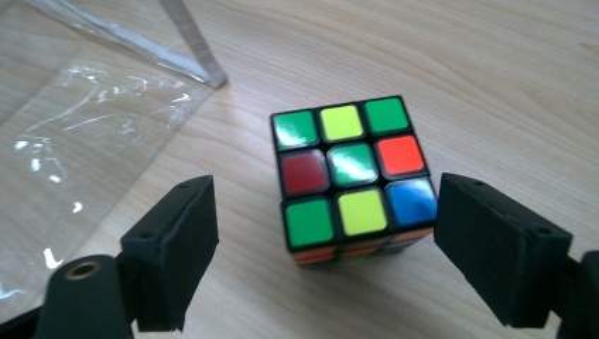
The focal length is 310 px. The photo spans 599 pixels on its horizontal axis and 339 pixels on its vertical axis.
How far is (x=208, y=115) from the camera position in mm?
192

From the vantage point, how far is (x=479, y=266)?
7.8 cm

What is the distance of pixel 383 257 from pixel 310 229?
65 mm

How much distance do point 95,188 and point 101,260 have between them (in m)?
0.14

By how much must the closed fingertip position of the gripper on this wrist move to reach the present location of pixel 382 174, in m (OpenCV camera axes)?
(0.023, -0.005, 0.005)

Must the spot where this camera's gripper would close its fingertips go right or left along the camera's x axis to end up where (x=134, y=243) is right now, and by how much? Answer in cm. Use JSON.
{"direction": "left", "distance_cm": 4.2}

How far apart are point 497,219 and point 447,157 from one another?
0.368 feet

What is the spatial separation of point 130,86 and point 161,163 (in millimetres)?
65

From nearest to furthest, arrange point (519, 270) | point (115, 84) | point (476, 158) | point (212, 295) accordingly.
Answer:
1. point (519, 270)
2. point (212, 295)
3. point (476, 158)
4. point (115, 84)

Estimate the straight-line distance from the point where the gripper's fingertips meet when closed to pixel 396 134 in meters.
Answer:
0.04

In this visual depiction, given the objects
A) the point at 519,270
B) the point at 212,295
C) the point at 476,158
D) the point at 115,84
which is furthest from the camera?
the point at 115,84

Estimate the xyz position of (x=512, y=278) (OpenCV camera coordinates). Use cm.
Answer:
(4.7, 2.4, 6.8)

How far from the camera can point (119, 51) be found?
0.22 meters

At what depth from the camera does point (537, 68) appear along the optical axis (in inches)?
7.74

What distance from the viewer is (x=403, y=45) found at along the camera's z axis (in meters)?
0.21

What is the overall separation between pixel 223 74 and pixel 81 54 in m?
0.11

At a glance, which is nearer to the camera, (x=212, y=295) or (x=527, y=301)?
(x=527, y=301)

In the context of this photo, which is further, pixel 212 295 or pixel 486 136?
pixel 486 136

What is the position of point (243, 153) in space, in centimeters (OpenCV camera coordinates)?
(-3.2, -0.9, 18.1)

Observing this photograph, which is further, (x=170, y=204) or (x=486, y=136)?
(x=486, y=136)

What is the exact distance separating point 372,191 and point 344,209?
13 millimetres

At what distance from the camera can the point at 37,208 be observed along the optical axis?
173mm

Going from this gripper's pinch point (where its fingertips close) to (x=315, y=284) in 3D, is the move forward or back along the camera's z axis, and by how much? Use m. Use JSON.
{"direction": "forward", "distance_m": 0.039}

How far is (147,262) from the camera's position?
0.06m

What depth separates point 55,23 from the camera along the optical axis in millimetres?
231

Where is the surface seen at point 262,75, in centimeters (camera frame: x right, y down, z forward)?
(-2.4, -6.2, 20.3)

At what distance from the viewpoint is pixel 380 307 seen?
0.15 metres
